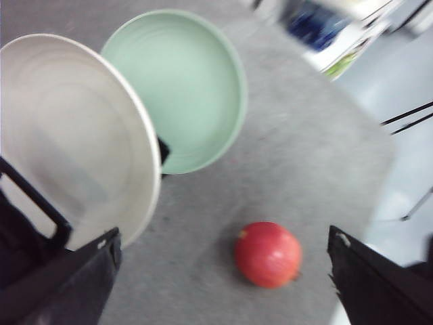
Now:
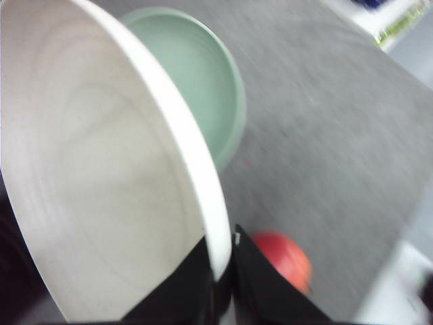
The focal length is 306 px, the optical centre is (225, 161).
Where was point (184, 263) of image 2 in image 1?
on the gripper
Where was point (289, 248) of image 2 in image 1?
[283, 229]
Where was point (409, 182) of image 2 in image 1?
[363, 188]
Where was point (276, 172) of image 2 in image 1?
[257, 172]
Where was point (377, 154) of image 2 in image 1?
[336, 163]
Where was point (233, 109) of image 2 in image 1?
[238, 101]
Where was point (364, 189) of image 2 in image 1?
[329, 191]
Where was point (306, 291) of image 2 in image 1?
[291, 277]
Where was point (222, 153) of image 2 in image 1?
[225, 141]
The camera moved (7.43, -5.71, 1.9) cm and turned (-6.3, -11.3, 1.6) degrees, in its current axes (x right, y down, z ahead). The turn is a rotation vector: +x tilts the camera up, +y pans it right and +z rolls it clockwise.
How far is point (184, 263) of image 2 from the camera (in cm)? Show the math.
Match in image 1: it moves with the camera, so can't triangulate
Estimated depth ≈ 9.4 cm
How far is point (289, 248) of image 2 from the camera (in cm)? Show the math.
Match in image 1: (283, 229)
Lens distortion: small
Without the rotation = (283, 229) rotated by (6.3, 11.3, -1.6) degrees = (349, 195)
Shift in x = 349 - 289 = 60 px
Pixels from centre = 349 - 225 = 124 px
Depth = (focal length × move right - pixels from centre × move ahead) / shift = (306 × 7.43 - 124 × 1.9) / 60 = (2273.58 - 235.6) / 60 = 2037.98 / 60 = 34.0 cm
